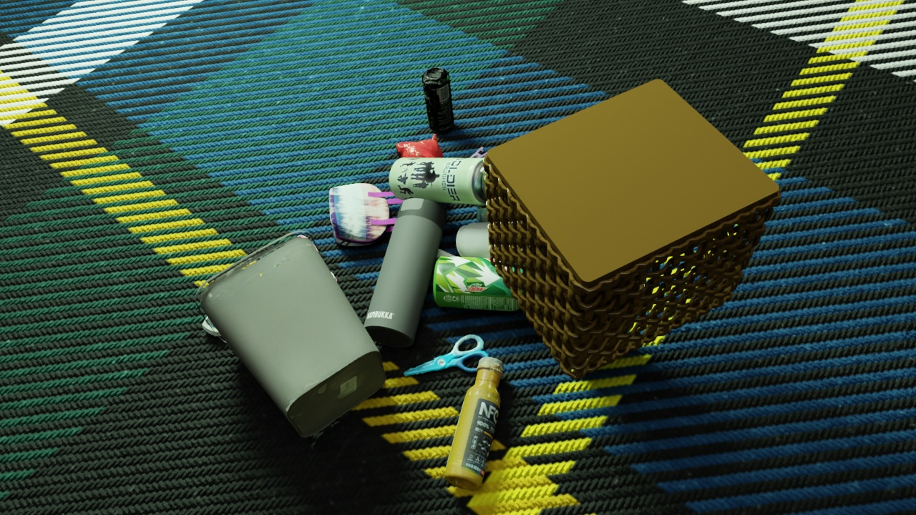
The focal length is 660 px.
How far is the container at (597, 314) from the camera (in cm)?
96.1
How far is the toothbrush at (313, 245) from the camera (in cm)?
115.9
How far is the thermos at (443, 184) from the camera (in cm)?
109.4
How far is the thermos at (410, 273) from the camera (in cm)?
107.1
